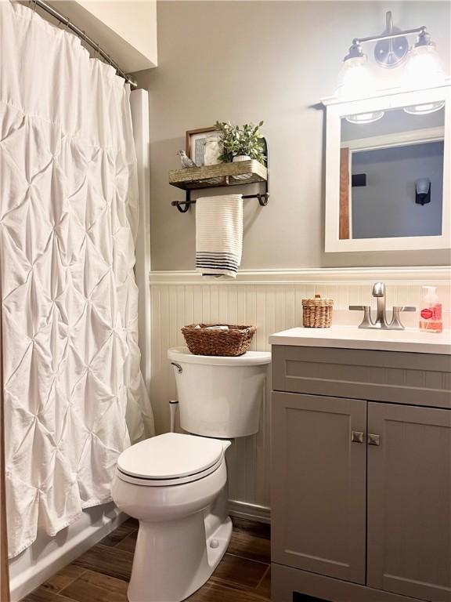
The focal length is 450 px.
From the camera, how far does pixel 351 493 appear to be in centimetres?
138

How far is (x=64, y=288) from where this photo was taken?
163 centimetres

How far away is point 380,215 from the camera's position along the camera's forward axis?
5.69 ft

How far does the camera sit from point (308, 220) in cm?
187

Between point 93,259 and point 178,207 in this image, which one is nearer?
point 93,259

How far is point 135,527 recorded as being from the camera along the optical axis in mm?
2000

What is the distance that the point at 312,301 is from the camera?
68.9 inches

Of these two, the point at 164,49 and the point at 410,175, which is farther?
the point at 164,49

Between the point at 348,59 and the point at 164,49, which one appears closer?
the point at 348,59

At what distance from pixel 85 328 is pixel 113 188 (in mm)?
619

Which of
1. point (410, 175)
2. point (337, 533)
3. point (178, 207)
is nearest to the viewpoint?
point (337, 533)

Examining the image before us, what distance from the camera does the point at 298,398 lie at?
146cm

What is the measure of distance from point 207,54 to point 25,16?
2.77 ft

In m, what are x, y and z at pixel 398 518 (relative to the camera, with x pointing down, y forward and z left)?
(0.64, 1.32, -0.51)

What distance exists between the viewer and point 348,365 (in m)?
1.39

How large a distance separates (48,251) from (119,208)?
503mm

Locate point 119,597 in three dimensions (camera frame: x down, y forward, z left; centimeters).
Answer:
(102, 154, 37)

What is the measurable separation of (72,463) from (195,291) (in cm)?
90

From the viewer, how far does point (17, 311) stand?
144 cm

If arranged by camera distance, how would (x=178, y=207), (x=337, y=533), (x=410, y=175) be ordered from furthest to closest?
(x=178, y=207)
(x=410, y=175)
(x=337, y=533)

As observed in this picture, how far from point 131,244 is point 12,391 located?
0.89 metres

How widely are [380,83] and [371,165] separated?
0.31m

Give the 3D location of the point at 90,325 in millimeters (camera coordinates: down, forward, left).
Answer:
(99, 1788, 540)
